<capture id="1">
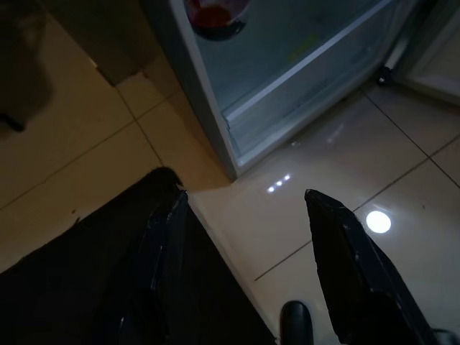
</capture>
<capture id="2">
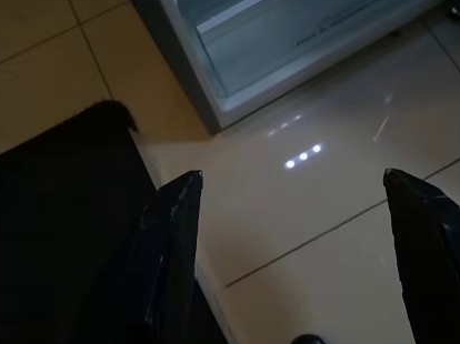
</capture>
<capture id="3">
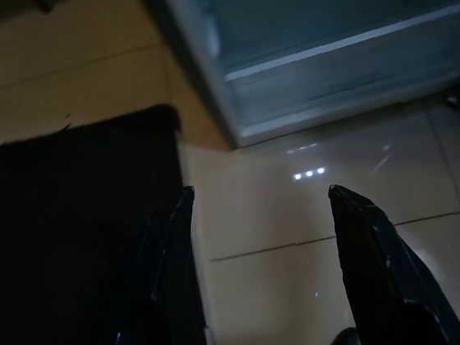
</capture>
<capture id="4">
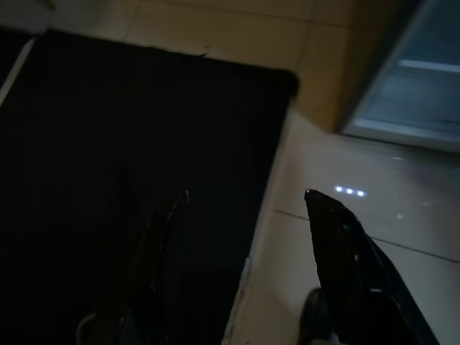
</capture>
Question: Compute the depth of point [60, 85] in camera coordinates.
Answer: 0.929 meters.

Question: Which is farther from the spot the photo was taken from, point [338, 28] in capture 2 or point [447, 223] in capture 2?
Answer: Point [338, 28] in capture 2.

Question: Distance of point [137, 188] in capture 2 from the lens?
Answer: 0.805 meters.

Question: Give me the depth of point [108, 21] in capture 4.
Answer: 0.980 meters.

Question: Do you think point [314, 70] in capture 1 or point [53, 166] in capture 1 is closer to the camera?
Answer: Point [314, 70] in capture 1.

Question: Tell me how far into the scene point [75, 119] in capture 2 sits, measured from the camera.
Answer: 0.860 meters.

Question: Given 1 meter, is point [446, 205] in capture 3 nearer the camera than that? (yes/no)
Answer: Yes.

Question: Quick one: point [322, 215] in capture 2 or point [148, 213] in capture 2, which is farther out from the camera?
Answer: Point [322, 215] in capture 2.

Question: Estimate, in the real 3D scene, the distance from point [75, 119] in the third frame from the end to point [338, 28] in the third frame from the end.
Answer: 0.503 meters.

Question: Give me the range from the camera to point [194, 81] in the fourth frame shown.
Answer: 0.868 meters.

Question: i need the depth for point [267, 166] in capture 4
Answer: 0.758 meters.

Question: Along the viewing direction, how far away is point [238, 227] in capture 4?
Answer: 0.721 meters.

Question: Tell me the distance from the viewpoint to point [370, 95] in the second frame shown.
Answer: 0.787 meters.

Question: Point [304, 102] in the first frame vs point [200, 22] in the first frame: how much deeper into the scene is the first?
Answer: 0.190 meters.

